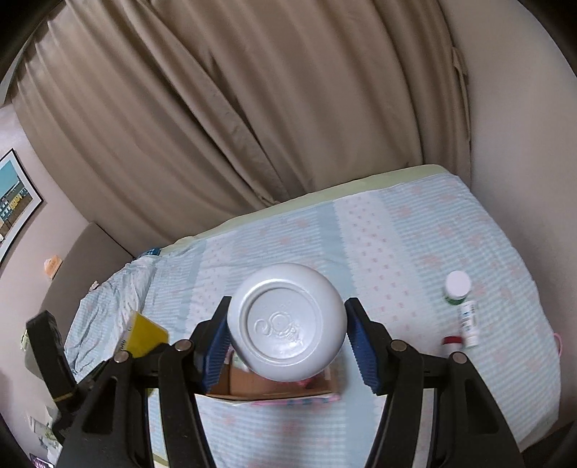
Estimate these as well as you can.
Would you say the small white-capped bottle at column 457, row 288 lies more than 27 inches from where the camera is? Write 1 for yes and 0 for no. 0
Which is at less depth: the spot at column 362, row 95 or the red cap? The red cap
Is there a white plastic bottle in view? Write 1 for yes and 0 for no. 1
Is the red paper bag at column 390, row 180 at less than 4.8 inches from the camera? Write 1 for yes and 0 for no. Not found
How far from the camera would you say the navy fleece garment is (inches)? Not visible
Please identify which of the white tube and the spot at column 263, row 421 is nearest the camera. The white tube
